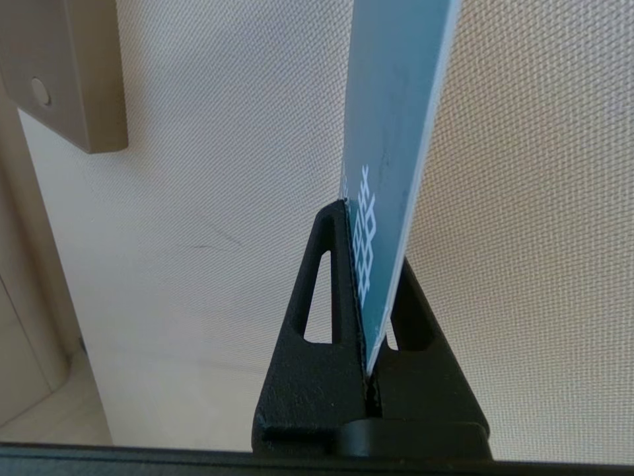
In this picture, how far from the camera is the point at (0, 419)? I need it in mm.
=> 787 millimeters
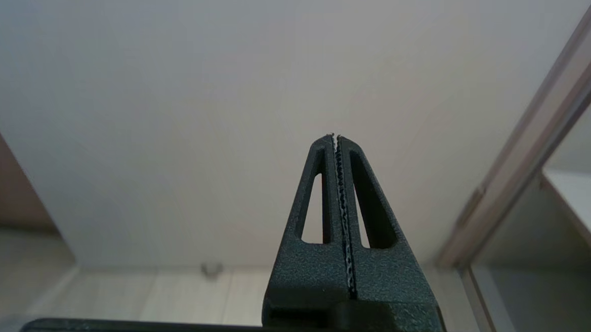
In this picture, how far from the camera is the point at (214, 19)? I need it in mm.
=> 426 millimeters
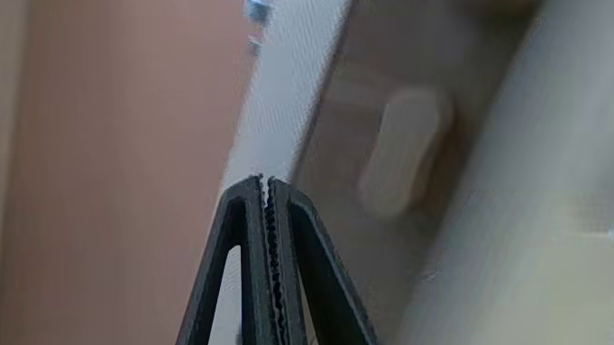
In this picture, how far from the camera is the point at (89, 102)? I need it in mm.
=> 409 millimeters
